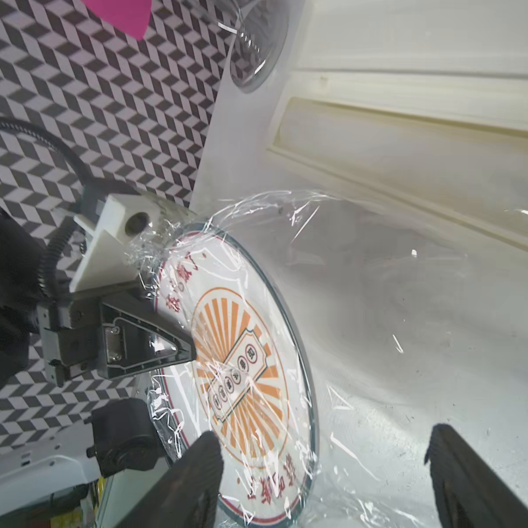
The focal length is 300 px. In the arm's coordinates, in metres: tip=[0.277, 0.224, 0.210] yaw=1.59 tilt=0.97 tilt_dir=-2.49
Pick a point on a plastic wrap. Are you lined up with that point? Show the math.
Plastic wrap: pixel (366, 274)
Spot straight below the gripper: (450, 388)
Gap right in the image ≈ -0.068 m
Gap up in the image ≈ 0.099 m
Image right, in the arm's axes = (cos(yaw), sin(yaw)) = (cos(1.59), sin(1.59)) = (-0.019, 1.000)
Image up, in the arm's axes = (-sin(yaw), cos(yaw)) = (-1.000, -0.019)
Move = gap right × image right + gap up × image up = -0.068 × (-0.019, 1.000) + 0.099 × (-1.000, -0.019) = (-0.098, -0.070) m
Goal = tip + move = (0.277, 0.224) + (-0.098, -0.070) = (0.179, 0.154) m
Length of the move = √((-0.098)² + (-0.070)²) = 0.120 m
Lined up (within 0.02 m)? 0.120 ≥ 0.02, so no
